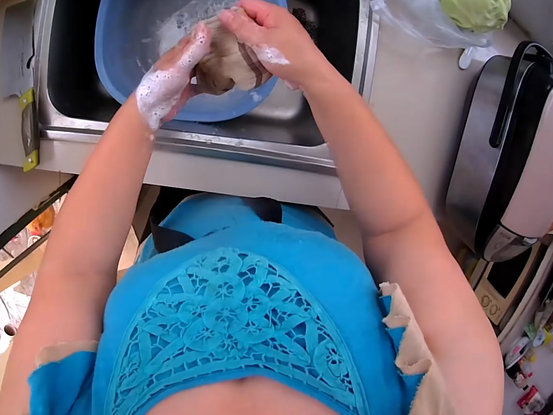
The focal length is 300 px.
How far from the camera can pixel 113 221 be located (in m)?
0.28

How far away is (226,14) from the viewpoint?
24.3 centimetres

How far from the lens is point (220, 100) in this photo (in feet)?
1.62

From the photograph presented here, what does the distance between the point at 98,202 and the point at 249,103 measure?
0.30 metres

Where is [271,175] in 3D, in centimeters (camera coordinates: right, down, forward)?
(-0.6, -4.5, 42.5)

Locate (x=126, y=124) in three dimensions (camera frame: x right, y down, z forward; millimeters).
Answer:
(-154, -87, 270)

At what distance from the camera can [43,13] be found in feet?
0.85

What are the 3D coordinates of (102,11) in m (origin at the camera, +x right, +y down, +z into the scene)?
(-0.269, -0.323, 0.342)

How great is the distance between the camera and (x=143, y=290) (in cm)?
21.6

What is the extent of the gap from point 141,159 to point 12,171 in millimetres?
379

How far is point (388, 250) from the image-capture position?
301 millimetres

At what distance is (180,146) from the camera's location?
1.287 feet

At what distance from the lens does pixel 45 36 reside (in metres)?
0.28

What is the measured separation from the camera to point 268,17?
24.9cm
